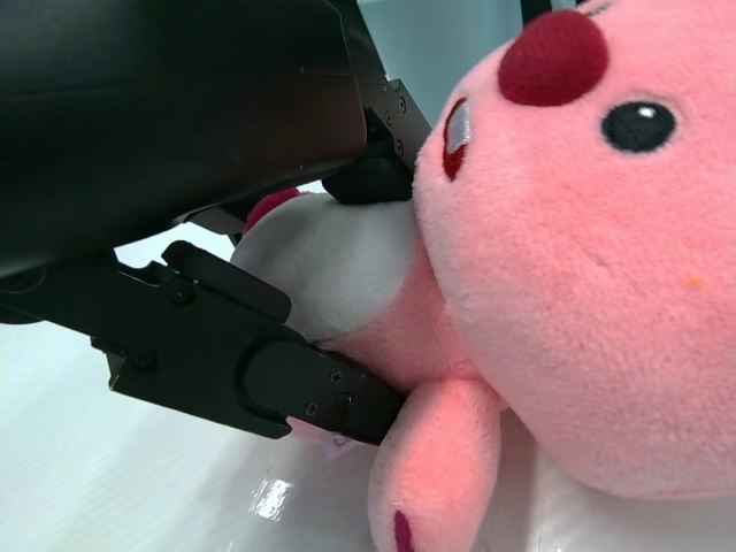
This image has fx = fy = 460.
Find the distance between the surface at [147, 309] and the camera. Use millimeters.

Maybe 77 millimeters.

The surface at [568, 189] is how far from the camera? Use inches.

Maybe 3.1 inches.

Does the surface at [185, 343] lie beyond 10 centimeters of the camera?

Nope.

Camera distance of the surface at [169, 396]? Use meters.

I'd estimate 0.081 meters.

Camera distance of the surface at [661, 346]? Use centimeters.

Approximately 7.2 centimeters.

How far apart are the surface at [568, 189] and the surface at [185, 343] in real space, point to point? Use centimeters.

About 7.2 centimeters apart.

